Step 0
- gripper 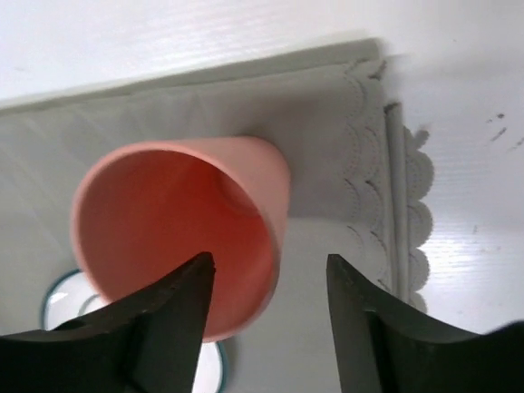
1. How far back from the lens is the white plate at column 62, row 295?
316 mm
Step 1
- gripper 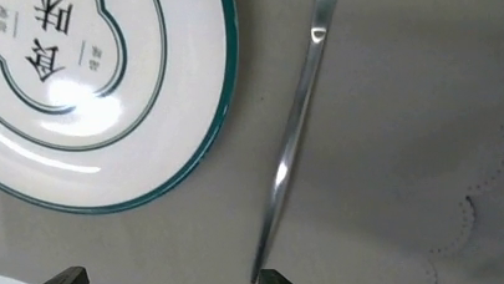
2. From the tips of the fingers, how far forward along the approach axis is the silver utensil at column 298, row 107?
98 mm
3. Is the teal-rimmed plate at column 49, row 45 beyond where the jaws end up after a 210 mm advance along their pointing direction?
no
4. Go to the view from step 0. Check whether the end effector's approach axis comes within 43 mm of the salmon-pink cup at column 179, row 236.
no
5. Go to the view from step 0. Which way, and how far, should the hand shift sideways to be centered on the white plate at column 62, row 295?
left 193 mm
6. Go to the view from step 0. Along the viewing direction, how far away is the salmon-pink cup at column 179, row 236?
204 mm
